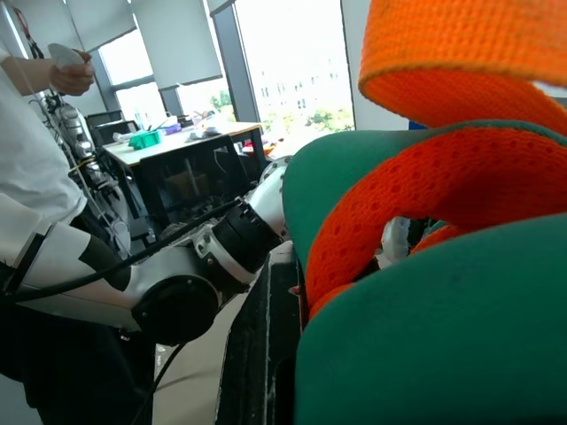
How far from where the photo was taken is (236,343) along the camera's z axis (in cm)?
6.4

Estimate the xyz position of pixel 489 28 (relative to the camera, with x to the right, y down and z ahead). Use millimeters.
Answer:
(42, -37, 69)

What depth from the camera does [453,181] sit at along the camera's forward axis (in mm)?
61

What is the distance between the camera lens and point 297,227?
7.0 cm

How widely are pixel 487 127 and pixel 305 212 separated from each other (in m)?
0.04

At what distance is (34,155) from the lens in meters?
0.89

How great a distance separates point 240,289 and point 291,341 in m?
0.26

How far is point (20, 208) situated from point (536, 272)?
12.91 inches

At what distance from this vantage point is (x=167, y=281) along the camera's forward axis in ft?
0.94

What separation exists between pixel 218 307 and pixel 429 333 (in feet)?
0.91

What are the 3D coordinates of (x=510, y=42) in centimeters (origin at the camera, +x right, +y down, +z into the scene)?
(4.5, -3.3, 6.7)

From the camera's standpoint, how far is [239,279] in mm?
309

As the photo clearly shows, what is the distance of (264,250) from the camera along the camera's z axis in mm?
304

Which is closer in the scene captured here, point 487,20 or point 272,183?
point 487,20

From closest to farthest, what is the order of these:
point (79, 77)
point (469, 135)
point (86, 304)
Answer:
point (469, 135), point (86, 304), point (79, 77)

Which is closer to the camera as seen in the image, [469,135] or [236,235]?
[469,135]

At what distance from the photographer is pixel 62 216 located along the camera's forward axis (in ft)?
3.06
